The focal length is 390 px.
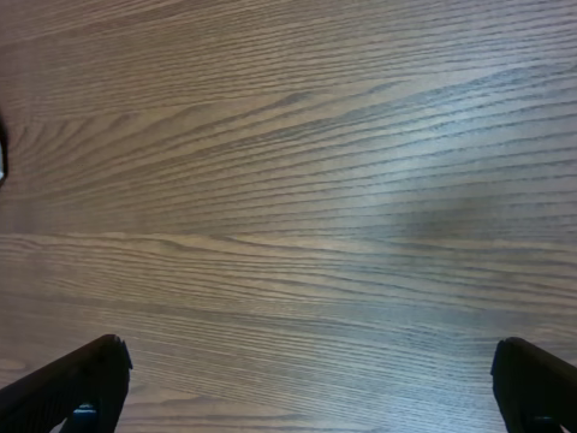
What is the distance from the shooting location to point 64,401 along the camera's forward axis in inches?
2.90

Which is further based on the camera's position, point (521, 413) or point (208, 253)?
point (208, 253)

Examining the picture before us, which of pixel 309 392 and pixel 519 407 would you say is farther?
pixel 309 392

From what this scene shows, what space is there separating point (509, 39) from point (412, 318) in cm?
21.4

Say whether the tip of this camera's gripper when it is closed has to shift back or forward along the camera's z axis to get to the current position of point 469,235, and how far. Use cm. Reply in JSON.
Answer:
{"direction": "forward", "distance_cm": 18.5}

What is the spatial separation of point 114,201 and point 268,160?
180 mm

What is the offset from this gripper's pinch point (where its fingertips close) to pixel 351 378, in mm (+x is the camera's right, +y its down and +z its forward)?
(49, 104, 235)

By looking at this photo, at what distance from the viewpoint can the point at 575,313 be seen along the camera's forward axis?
0.258 m

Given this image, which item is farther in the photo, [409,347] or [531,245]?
[409,347]

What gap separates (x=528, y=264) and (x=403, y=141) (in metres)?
0.125

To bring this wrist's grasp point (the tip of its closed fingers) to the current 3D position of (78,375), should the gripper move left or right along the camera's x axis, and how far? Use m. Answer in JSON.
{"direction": "left", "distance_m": 0.046}

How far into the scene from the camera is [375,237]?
308mm

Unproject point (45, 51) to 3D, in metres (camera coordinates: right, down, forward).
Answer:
(-0.257, -0.175, 0.424)

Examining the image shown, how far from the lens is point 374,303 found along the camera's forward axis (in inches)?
12.39

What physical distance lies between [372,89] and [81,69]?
0.302 meters

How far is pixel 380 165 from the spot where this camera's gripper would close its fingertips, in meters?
0.228

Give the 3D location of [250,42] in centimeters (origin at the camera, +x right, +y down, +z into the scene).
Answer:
(-3.1, -14.7, 33.0)

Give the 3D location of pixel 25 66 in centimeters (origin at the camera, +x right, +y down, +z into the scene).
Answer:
(-28.5, -16.3, 43.7)

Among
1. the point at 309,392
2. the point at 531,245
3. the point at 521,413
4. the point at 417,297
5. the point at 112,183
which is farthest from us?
the point at 112,183

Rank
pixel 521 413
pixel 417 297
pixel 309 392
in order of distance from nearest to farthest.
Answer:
pixel 521 413, pixel 417 297, pixel 309 392

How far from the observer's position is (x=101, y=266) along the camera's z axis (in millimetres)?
428

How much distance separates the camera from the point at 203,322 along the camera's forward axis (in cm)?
38.4

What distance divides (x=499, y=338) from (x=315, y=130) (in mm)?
213

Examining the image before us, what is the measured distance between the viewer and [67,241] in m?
0.443

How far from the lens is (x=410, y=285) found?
30.1 centimetres

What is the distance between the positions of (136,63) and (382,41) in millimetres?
235

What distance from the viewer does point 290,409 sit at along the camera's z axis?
1.173ft
